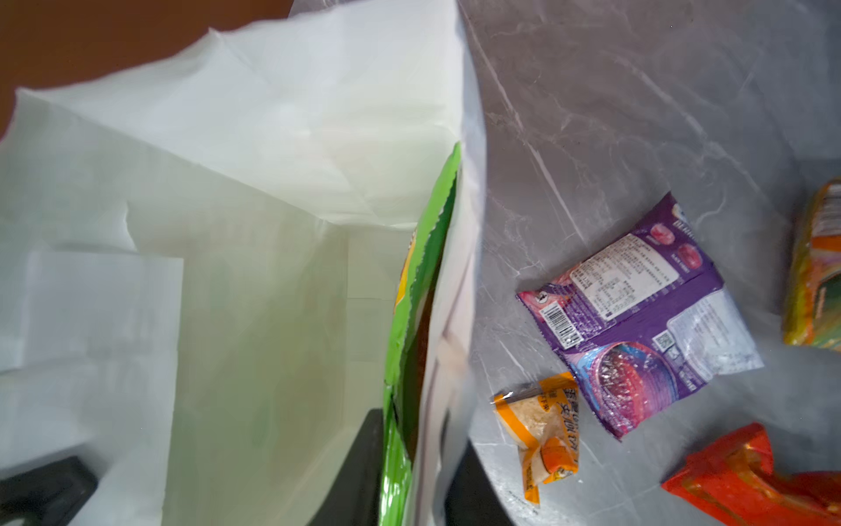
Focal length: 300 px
Operator: Which way do you shift the gripper sideways to narrow the gap between it and the candy packet at <538, 410>?
Robot: right
Operator: is the gripper left of the small red packet at <728, 483>?
Robot: yes
Operator: In this wrist camera shot, should the purple packet at <637, 316> be moved to the right or to the left to line up with the gripper?
Robot: left
Operator: I need the image direction: is the purple packet at <637, 316> up or down from the small red packet at <728, 483> in this shot?
Robot: up
